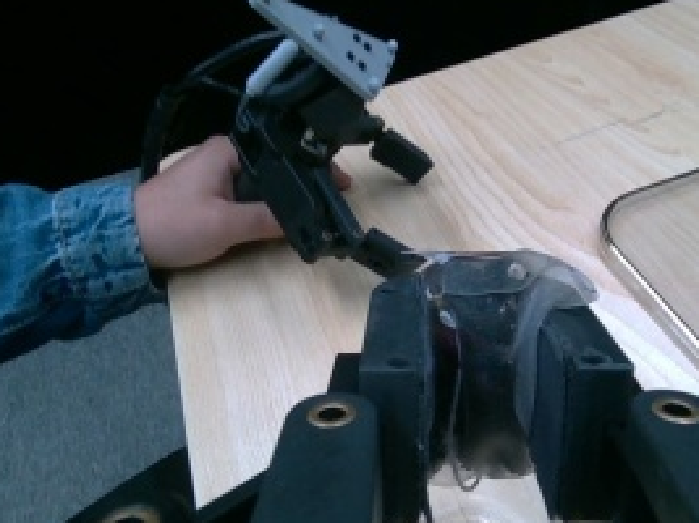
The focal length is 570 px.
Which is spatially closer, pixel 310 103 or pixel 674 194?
pixel 310 103

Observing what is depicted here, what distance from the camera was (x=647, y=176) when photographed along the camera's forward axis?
359mm

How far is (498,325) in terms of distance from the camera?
91 mm

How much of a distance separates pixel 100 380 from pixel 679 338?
3.829 ft

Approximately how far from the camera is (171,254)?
13.71 inches

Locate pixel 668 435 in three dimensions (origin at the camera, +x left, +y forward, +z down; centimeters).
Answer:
(-3.6, 6.0, 2.0)

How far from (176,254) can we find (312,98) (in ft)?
0.417

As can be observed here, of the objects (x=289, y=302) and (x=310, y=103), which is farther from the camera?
(x=289, y=302)

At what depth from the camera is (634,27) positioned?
19.76 inches

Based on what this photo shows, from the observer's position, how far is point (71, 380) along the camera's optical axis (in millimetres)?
1225

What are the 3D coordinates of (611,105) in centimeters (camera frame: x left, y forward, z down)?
(-20.3, 42.3, -12.1)

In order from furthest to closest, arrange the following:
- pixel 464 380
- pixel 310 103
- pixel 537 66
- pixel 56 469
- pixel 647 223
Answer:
pixel 56 469
pixel 537 66
pixel 647 223
pixel 310 103
pixel 464 380

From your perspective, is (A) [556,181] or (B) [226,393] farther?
(A) [556,181]

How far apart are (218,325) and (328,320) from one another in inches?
2.56

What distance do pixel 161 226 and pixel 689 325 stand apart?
29.5cm

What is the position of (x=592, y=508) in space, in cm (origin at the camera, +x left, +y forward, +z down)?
(-3.4, 7.5, 3.5)

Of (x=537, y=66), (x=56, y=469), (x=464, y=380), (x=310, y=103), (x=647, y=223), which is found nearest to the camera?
(x=464, y=380)

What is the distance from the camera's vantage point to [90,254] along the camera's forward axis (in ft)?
1.093

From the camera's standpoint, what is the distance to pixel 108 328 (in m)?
1.311

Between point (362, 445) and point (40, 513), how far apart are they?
46.07 inches

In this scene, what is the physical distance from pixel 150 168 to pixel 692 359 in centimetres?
32.4

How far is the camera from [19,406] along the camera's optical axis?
1204 millimetres

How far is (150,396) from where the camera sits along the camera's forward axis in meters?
1.158
